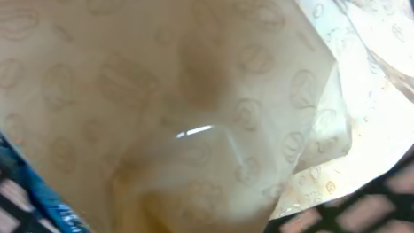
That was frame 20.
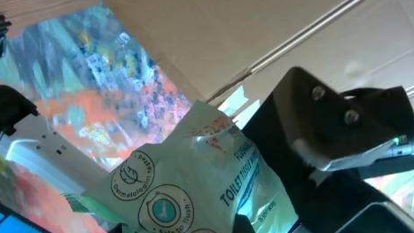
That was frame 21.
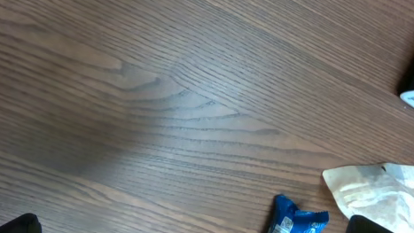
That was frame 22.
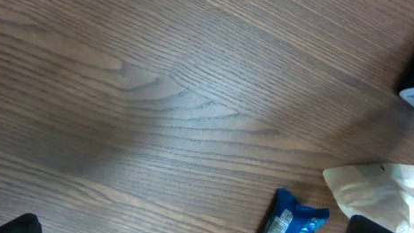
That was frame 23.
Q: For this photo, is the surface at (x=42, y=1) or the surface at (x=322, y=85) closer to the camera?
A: The surface at (x=42, y=1)
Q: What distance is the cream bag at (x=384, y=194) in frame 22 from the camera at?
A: 382 millimetres
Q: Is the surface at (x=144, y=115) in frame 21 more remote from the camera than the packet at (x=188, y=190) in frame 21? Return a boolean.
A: True
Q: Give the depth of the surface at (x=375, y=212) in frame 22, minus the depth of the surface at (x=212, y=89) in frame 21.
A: -525 millimetres
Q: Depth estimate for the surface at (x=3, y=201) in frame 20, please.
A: 174 millimetres
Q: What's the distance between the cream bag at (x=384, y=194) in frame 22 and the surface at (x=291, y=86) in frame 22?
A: 199 millimetres
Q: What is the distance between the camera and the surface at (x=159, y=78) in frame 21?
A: 991 millimetres
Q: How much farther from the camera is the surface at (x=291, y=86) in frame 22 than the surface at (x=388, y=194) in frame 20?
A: 166 millimetres
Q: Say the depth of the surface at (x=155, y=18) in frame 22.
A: 284 millimetres
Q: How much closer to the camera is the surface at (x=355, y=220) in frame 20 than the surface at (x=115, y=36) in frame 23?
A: 109 millimetres
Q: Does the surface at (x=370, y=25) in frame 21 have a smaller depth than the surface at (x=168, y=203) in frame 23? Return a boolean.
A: False
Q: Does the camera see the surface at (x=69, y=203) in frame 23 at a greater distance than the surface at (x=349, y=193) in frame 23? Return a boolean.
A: False
